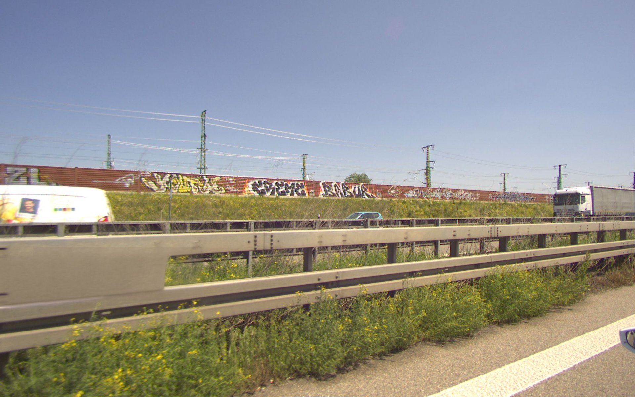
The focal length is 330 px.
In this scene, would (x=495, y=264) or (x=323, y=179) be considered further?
(x=323, y=179)

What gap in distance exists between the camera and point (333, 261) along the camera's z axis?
5.72 m

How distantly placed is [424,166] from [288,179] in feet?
120

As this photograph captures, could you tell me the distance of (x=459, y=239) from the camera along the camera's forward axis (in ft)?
17.8

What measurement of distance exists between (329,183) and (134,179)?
22.9 meters

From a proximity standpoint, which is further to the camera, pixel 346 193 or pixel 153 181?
pixel 346 193

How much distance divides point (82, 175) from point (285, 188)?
20633 millimetres

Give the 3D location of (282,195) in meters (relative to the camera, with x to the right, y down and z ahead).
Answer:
(-4.41, -0.59, 38.86)

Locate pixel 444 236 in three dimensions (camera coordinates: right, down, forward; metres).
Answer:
(1.83, 0.50, 4.82)

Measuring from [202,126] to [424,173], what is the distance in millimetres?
43483

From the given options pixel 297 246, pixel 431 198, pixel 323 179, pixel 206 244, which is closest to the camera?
pixel 206 244

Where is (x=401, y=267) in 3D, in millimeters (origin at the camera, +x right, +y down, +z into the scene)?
(1015, 797, 4062)

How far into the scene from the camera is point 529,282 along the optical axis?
4399 millimetres

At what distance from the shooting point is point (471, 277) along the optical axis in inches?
213

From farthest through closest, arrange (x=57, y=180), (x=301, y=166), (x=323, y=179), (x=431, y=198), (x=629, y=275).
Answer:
(x=301, y=166) → (x=431, y=198) → (x=323, y=179) → (x=57, y=180) → (x=629, y=275)

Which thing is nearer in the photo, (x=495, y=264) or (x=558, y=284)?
(x=495, y=264)

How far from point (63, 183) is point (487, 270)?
35.9 m

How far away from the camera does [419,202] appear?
48.2 m

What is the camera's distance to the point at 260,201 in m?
35.9

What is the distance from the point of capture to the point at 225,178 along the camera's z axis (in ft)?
121

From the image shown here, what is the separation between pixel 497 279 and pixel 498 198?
62886 millimetres

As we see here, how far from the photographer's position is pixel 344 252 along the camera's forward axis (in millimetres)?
5787

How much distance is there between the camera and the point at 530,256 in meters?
5.68
